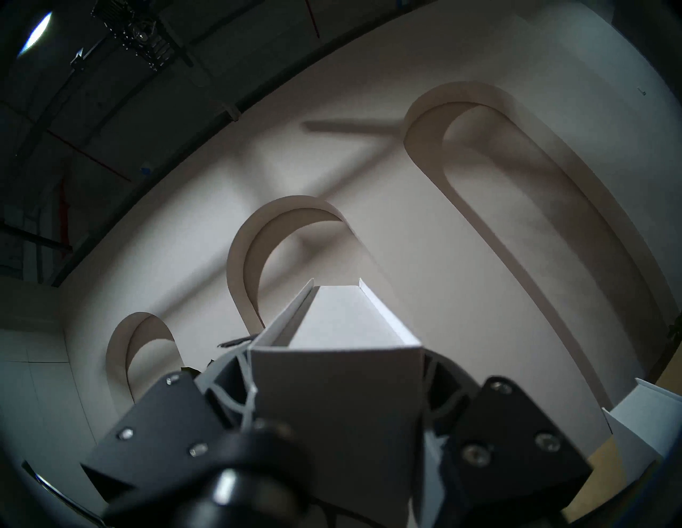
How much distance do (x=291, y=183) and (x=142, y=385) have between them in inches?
72.23

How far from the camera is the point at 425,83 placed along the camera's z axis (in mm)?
1496

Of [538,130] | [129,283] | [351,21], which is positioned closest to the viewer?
[538,130]

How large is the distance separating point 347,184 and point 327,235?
0.34 metres

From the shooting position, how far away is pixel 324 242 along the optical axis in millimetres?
1625

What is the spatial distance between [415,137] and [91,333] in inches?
110.54

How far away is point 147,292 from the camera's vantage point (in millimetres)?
1646

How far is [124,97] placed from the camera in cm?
247.5

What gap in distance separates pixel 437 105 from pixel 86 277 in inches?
120.01

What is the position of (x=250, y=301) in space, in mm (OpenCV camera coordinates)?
(-565, 241, 1664)

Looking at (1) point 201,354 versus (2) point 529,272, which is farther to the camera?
(1) point 201,354

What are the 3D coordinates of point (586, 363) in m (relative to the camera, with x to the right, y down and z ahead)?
(1.329, 0.526, 1.123)

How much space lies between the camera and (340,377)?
0.241ft

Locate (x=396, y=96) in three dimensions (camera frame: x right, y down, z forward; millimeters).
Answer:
(367, -1054, 1523)

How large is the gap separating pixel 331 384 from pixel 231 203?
1757 mm

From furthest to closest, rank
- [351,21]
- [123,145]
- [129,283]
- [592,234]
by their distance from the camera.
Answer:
[351,21] > [123,145] > [129,283] > [592,234]

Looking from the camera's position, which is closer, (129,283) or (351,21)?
(129,283)

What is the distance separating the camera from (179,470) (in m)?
0.05

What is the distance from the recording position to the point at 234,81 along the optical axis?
3.09m

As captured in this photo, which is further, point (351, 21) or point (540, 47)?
point (351, 21)

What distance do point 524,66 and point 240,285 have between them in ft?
7.72

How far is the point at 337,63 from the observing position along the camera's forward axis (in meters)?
1.70

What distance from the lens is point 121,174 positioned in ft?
10.34
